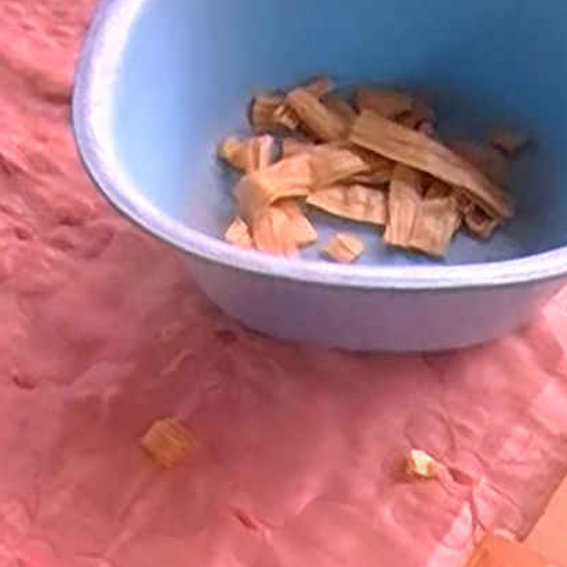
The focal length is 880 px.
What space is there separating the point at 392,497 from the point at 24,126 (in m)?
0.324

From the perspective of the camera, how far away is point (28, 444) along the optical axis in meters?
0.405

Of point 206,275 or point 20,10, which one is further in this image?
point 20,10

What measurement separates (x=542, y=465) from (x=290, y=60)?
0.264 metres

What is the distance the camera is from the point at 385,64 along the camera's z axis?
522 mm

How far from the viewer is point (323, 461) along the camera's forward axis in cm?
38.9

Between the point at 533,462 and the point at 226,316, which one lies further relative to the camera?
the point at 226,316

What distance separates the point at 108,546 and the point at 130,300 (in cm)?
13.6

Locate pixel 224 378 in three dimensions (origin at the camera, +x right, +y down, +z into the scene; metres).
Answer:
(-0.029, 0.046, 0.424)

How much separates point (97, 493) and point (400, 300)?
166 millimetres

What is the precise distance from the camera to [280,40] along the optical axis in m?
0.500

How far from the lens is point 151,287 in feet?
1.511

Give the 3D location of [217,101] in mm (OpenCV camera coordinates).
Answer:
(-36, -98, 497)

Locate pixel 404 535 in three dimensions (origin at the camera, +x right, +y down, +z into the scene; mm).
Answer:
(52, 107, 365)

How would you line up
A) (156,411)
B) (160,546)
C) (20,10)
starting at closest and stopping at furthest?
(160,546), (156,411), (20,10)

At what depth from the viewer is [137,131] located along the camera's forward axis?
444mm

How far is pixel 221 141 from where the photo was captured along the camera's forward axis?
1.643 ft

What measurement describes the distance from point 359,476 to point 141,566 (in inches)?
4.03

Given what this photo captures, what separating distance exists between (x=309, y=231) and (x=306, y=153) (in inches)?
1.89

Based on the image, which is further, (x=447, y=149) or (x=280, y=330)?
(x=447, y=149)

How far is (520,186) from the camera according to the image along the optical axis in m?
0.487

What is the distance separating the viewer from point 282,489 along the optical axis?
38.1cm

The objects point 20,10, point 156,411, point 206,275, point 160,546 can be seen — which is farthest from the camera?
point 20,10
